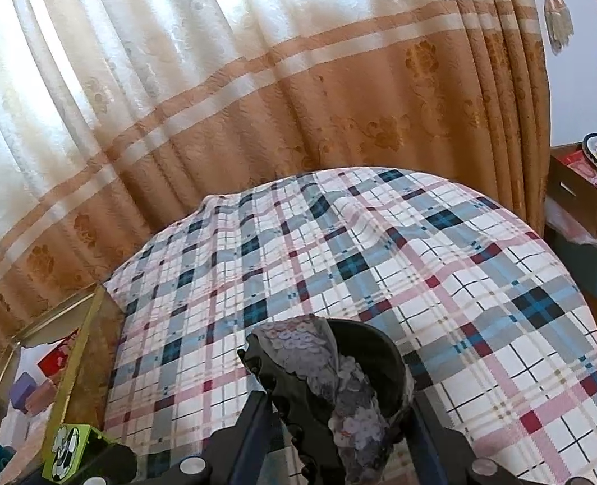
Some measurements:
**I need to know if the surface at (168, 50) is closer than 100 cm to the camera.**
Yes

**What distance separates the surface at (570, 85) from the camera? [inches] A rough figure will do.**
28 in, roughly.

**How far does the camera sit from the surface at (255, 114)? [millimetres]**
Somewhere near 561 mm.

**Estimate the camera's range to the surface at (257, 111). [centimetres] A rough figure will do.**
Maybe 56 cm.

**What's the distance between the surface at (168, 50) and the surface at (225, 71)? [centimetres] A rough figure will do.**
About 12 cm, straight-line.

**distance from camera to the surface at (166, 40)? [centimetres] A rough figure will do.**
50 cm.

